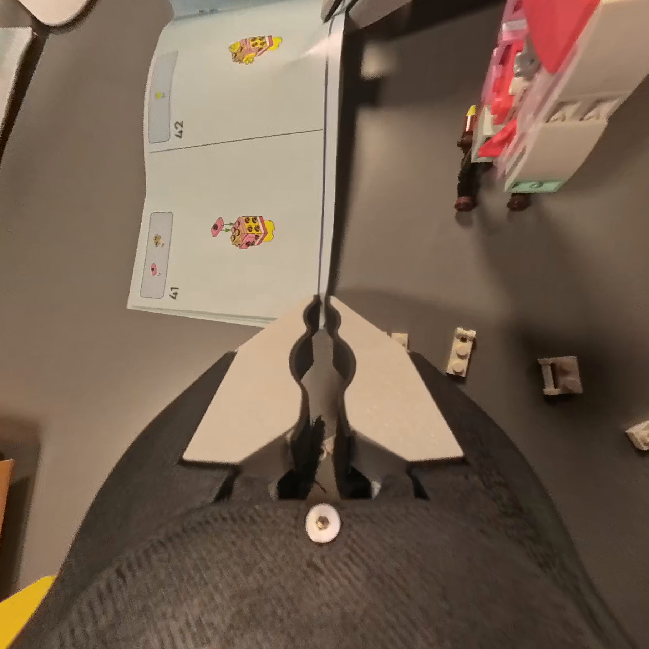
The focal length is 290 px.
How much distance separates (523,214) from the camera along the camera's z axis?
138 mm

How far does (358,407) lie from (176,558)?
0.155 ft

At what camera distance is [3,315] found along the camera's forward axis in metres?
0.205

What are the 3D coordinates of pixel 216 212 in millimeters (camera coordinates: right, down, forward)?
(-64, -67, 172)

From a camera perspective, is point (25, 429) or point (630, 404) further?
point (25, 429)

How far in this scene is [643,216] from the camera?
0.417 feet

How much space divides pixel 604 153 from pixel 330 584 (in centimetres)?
19.6

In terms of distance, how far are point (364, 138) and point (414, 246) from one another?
67 mm

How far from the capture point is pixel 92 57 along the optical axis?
205mm

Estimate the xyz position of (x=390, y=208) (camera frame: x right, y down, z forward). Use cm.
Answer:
(3.5, -6.2, 15.2)

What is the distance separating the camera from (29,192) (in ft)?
0.683

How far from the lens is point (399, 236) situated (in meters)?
0.150

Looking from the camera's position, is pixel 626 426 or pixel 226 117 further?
pixel 226 117

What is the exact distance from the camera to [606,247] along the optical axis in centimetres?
12.9

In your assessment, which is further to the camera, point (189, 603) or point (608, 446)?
point (608, 446)

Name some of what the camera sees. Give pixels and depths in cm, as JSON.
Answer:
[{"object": "building booklet", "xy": [240, 177], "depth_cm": 16.7}]

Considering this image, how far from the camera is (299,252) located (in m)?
0.159

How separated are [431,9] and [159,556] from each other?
248 millimetres
